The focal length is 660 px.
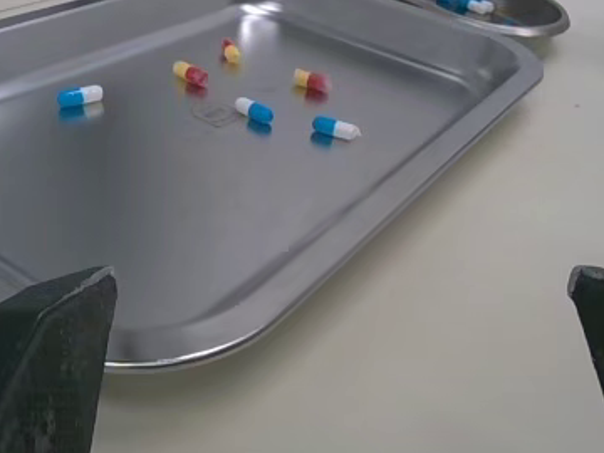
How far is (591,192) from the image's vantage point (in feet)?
0.927

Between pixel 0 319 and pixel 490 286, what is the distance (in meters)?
0.179

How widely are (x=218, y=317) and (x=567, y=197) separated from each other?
0.180 m

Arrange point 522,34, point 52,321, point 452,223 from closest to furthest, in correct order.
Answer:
point 52,321 < point 452,223 < point 522,34

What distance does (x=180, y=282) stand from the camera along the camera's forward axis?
0.668 ft

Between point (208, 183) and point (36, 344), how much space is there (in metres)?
0.185

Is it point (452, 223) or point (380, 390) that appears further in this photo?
point (452, 223)

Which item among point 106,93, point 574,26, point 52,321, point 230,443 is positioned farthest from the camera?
point 574,26

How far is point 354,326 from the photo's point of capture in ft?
0.656

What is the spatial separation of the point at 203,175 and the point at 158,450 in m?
0.124

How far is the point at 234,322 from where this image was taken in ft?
0.516

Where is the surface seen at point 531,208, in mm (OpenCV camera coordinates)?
(91, -7, 265)

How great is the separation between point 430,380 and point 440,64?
0.230 meters

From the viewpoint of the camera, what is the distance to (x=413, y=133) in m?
0.304

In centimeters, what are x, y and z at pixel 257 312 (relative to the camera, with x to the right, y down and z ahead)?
(-1.1, 2.1, 16.1)

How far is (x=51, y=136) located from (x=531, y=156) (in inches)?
8.23

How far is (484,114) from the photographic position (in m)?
0.283

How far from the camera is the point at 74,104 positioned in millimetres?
289

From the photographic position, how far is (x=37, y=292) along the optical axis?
0.270 feet

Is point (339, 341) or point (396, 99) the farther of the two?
point (396, 99)

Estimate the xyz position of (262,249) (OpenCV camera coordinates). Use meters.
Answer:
(-0.013, 0.008, 0.223)

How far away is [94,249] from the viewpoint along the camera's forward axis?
0.694 ft

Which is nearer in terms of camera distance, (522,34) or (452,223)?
(452,223)
